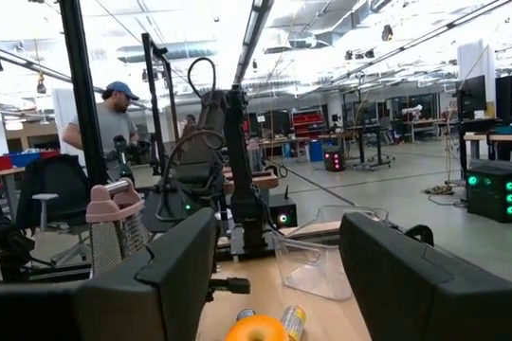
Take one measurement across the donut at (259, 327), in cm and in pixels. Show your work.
True size: about 6.9 cm
Opposite edges: (231, 328), (283, 328)
Size in pixels = 283 - 231 = 52 px
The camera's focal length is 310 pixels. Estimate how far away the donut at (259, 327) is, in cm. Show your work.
Depth = focal length * true size / size in pixels = 310 * 6.9 / 52 = 41.1 cm
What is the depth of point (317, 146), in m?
6.062
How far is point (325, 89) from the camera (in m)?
5.831
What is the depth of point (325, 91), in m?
5.841
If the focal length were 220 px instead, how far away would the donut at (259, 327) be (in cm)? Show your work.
Depth = focal length * true size / size in pixels = 220 * 6.9 / 52 = 29.2 cm
